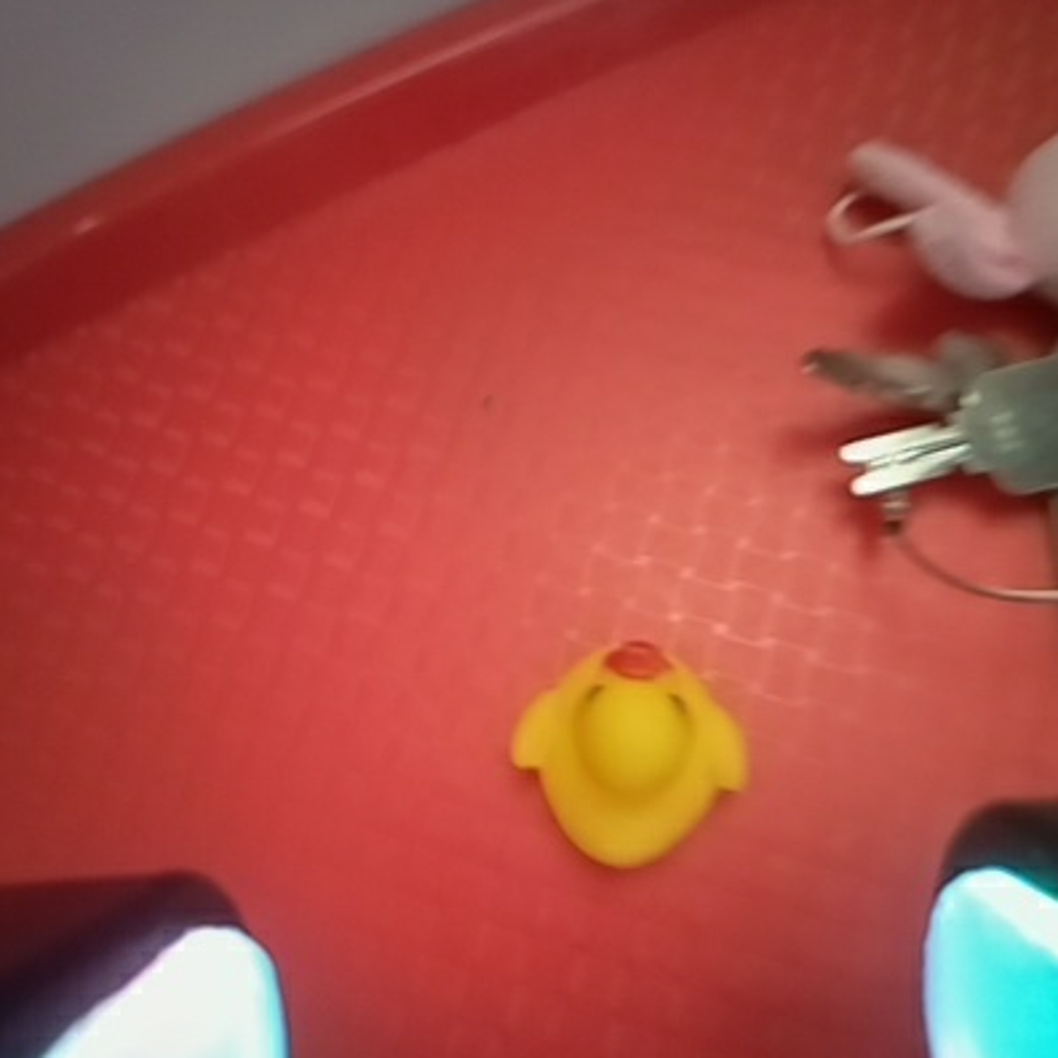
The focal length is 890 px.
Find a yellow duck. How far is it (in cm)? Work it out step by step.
Location: (634, 752)
Endpoints: (555, 814), (705, 689)
Apparent span = sqrt((705 - 555)^2 + (814 - 689)^2) = 195 px
Actual span ≈ 3.1 cm
Distance from the camera = focal length * actual span / apparent span = 890 * 3.1 / 195 = 14.1 cm
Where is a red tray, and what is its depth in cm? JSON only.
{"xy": [223, 492], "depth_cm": 15.8}
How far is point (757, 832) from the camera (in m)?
0.146
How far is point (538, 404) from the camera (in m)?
0.161
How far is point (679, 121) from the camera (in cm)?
17.4
